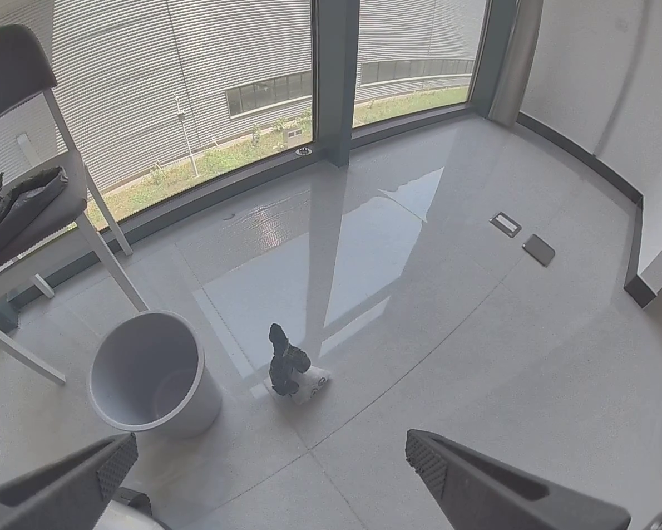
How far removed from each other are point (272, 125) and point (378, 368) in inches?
39.46

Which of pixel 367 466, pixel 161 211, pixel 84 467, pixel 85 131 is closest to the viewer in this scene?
pixel 84 467

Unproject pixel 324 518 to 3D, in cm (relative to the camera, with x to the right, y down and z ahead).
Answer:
(1.1, 50.6, 45.9)

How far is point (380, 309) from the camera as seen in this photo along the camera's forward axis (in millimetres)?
814

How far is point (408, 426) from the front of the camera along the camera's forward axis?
2.022 ft

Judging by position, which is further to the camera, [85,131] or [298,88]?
[298,88]

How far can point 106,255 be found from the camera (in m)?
0.47

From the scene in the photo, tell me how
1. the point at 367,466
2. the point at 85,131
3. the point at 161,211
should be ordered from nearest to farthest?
the point at 367,466, the point at 85,131, the point at 161,211

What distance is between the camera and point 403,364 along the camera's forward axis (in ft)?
2.33

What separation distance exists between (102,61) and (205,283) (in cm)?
74.8

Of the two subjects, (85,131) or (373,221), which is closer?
(85,131)

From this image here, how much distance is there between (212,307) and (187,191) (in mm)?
533

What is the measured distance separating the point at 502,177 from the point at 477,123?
29.23 inches

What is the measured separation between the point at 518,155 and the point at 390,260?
137.9 cm

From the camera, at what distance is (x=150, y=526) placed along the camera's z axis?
0.838 feet

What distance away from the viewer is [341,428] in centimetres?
59.0

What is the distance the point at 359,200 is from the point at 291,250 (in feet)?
1.25

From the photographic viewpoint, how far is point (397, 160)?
1390mm

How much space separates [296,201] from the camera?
3.639ft

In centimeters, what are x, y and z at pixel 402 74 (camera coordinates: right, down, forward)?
(42.3, -102.6, 144.1)

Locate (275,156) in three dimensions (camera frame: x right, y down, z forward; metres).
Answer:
(-0.232, -0.481, 1.218)

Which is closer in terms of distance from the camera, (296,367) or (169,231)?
(296,367)

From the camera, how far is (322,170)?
126.8 cm
